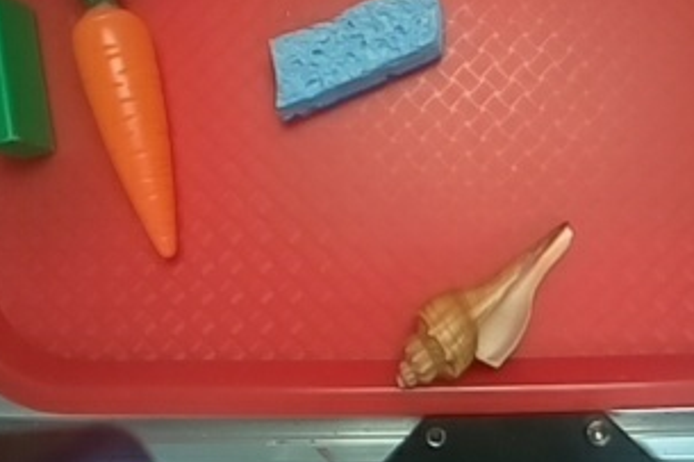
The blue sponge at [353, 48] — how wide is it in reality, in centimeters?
Around 3.0 cm, I'd say.
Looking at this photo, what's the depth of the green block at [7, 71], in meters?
About 0.275 m from the camera.
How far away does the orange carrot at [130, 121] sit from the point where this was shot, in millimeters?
The orange carrot at [130, 121] sits about 275 mm away.
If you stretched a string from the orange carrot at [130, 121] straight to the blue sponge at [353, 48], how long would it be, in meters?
It's about 0.087 m.
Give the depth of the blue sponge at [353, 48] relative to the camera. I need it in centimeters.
About 28.4 cm.
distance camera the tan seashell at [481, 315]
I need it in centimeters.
Depth: 27.3 cm.
